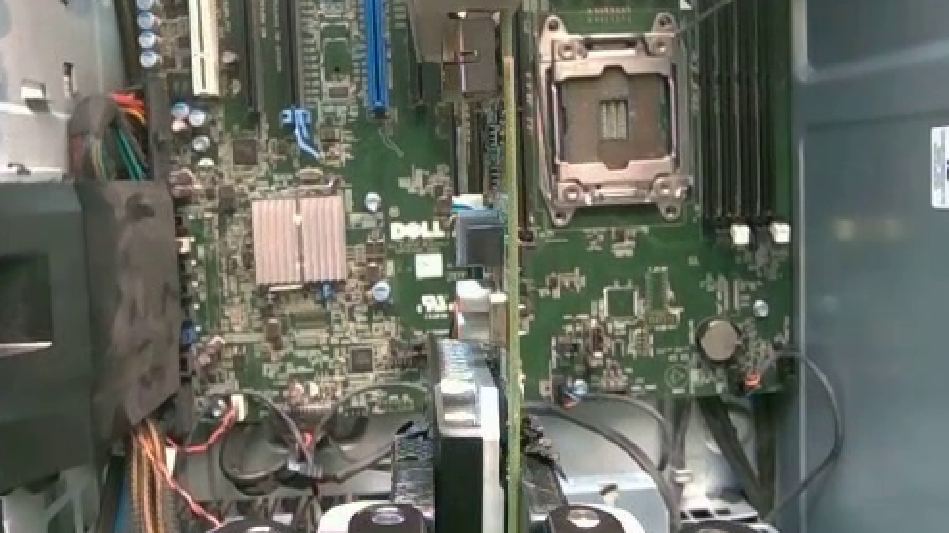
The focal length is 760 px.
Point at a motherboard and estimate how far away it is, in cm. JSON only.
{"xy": [332, 162], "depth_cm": 37.2}
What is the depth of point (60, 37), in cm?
30.1
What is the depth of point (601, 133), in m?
0.37
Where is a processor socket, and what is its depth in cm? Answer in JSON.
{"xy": [611, 89], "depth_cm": 37.2}
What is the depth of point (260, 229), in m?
0.37
